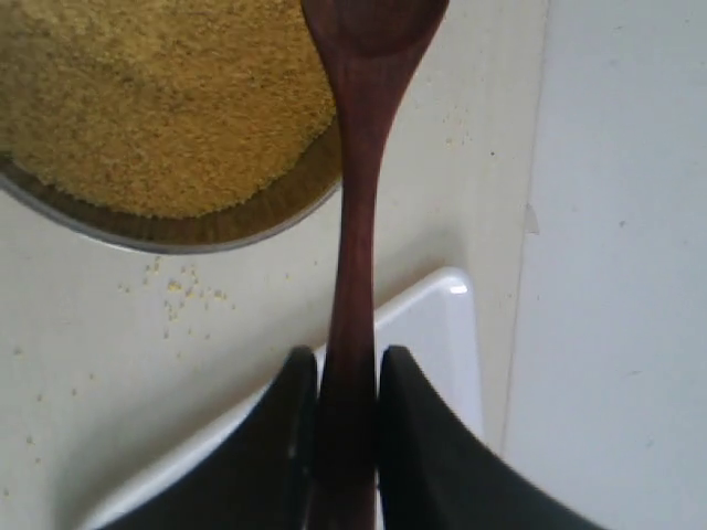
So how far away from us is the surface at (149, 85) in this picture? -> Its depth is about 15.7 centimetres.
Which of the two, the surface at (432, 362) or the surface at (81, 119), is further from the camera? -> The surface at (432, 362) is the farther one.
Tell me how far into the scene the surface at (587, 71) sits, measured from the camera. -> It's roughly 34.4 centimetres from the lens.
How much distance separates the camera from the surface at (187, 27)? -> Close to 16.2 centimetres.
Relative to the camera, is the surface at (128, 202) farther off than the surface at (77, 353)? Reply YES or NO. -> NO.
